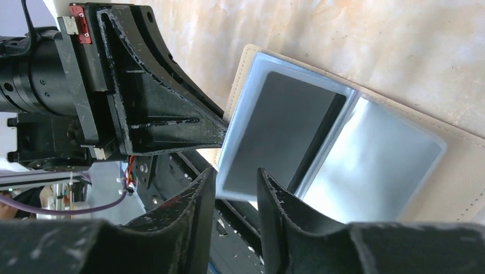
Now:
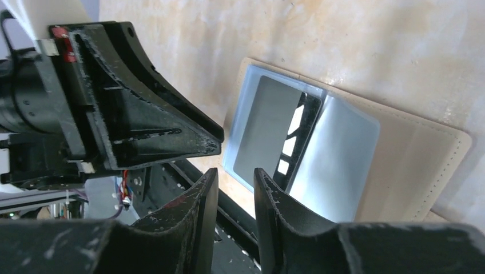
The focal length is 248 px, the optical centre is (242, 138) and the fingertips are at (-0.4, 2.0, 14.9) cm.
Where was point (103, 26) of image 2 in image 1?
[129, 7]
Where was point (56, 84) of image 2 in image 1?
[75, 65]
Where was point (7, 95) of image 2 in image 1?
[23, 73]
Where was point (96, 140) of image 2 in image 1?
[114, 122]
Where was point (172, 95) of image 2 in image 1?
[188, 84]
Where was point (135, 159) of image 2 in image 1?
[150, 146]
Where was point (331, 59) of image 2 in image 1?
[361, 57]
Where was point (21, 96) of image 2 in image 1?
[38, 75]
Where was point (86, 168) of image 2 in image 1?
[98, 154]
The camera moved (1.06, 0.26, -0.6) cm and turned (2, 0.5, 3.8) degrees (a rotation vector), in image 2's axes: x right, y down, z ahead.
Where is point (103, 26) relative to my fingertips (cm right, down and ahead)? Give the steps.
Match in image 1: (129, 7)
Lens distortion: too large to triangulate
Depth by eye ≈ 16.8 cm
Right of the camera ≈ -9.6 cm
Down from the camera ≈ -7.7 cm
From the fingertips = (right, down, depth) - fingertips = (-9.6, -7.7, 16.8) - (-0.4, 2.0, 14.9) = (-9.2, -9.7, 1.9) cm
Between the fingers? no
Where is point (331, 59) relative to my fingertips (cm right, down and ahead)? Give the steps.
Match in image 1: (361, 57)
Lens distortion: small
With the camera's turn undone = (361, 57) rotated by (-2, -0.5, -3.8) degrees = (352, 59)
Disparity in x = 352 - 331 = 21 px
Pixels from centre = 352 - 242 = 110 px
Depth = (focal length · move right - pixels from centre · move ahead) / disparity = (248 · 1.06 - 110 · (-0.6)) / 21 = (262.88 - (-66)) / 21 = 328.88 / 21 = 15.7 cm
Right of the camera = (x - centre x) · depth / focal length = (331 - 242) · 15.7 / 248 = 5.6 cm
Down from the camera = (y - centre y) · depth / focal length = (59 - 138) · 15.7 / 248 = -5.0 cm
From the fingertips = (right, down, depth) - fingertips = (5.6, -5.0, 15.7) - (-0.4, 2.0, 14.9) = (6.0, -7.0, 0.8) cm
Between the fingers? no
